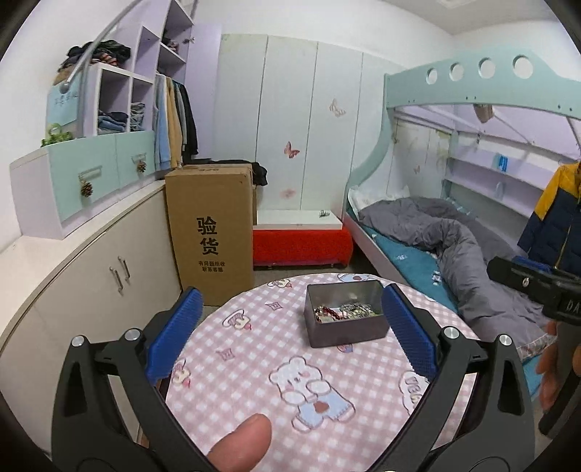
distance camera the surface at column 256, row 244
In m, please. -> 1.560 m
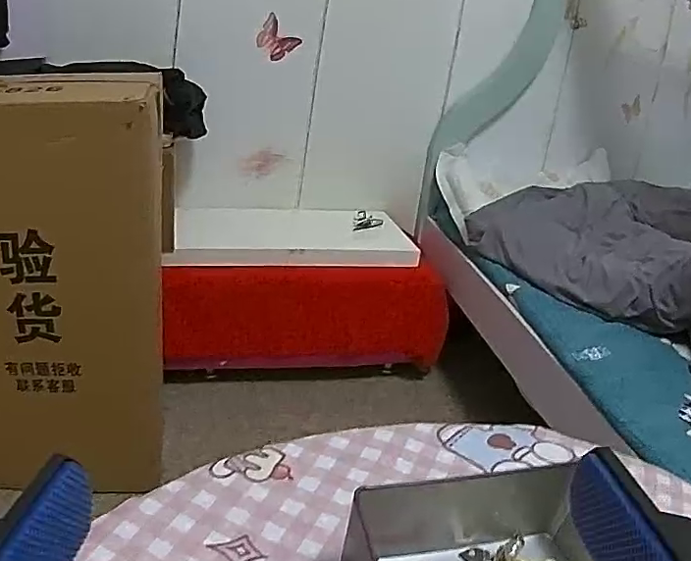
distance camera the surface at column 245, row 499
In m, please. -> 0.355 m
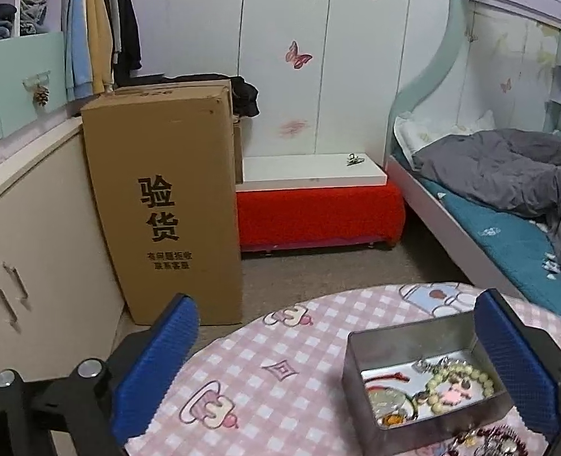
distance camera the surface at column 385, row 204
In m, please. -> 1.505 m
